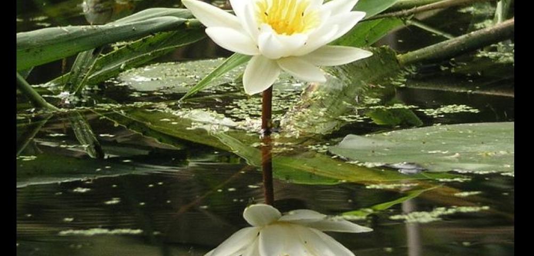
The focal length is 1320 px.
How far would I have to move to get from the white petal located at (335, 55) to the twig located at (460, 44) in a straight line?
Approx. 231 mm.

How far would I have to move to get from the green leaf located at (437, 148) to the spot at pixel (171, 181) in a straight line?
Approx. 164 mm.

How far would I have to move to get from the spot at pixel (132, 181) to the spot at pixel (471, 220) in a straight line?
Approx. 207 mm.

